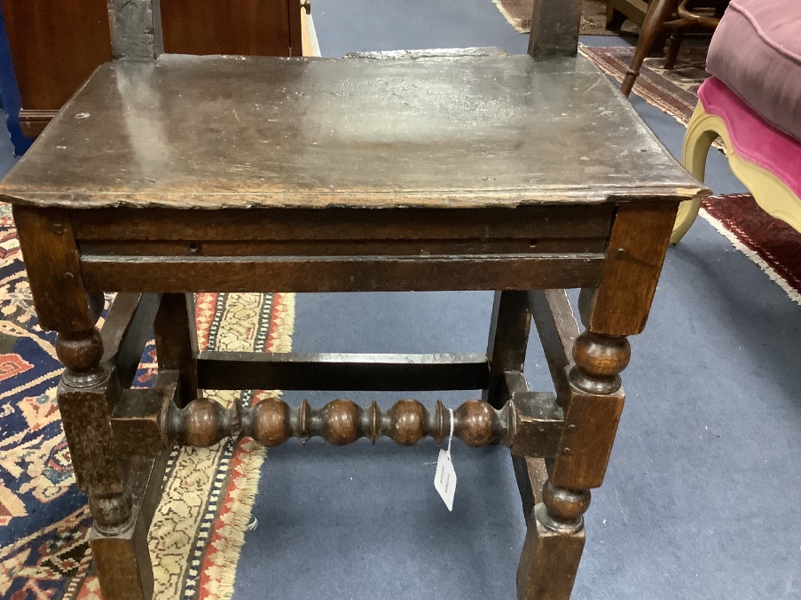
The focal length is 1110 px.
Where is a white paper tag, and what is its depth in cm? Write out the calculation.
Location: (445, 471)
Edge pixels: (448, 509), (451, 410)
Apparent span = √((451 − 448)² + (509 − 410)²) = 99 px
Real span ≈ 9.0 cm
Distance = focal length × real span ÷ apparent span = 1110 × 9.0 ÷ 99 = 100.9 cm
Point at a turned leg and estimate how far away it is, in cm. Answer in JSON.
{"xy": [591, 415], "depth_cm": 85.2}
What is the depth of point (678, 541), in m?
1.11
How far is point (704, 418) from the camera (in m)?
1.27
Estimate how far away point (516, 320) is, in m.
1.13
